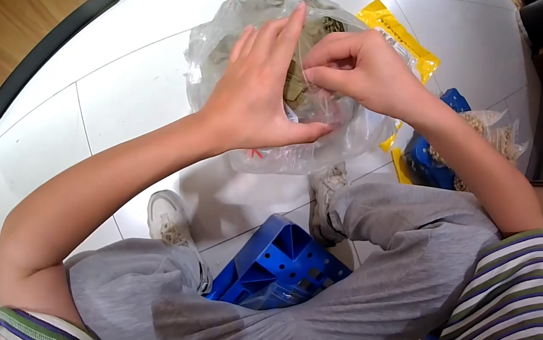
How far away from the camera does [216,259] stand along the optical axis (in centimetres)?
67.1

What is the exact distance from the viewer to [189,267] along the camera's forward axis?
1.621 feet

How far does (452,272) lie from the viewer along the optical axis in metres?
0.250

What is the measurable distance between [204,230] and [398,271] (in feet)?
1.608

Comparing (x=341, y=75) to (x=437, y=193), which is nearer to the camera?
(x=341, y=75)

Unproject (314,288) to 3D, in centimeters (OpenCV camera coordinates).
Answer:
(9.8, 28.0, 57.1)

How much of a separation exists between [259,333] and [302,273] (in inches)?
9.53

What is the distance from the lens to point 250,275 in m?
0.538

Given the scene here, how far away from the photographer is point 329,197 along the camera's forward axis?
2.035ft

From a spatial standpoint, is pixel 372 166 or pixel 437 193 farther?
pixel 372 166

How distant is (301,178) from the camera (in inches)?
27.97

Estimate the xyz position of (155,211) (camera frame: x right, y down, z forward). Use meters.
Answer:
(-0.278, 0.096, 0.583)

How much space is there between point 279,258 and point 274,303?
0.106 meters

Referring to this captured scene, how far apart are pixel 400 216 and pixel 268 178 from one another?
1.285ft

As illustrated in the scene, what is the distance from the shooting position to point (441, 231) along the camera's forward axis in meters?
0.279

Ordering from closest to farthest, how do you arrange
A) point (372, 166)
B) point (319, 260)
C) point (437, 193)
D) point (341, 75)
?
point (341, 75)
point (437, 193)
point (319, 260)
point (372, 166)

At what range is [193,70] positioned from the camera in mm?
304

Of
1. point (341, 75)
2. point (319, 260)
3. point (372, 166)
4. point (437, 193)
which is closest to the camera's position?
point (341, 75)

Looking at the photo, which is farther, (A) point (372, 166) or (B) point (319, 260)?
(A) point (372, 166)

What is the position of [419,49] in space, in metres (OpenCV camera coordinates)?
(0.522, -0.439, 0.766)

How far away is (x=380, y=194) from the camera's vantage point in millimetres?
467

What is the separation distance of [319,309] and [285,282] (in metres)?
0.159

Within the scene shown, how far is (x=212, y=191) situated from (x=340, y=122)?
36.1cm
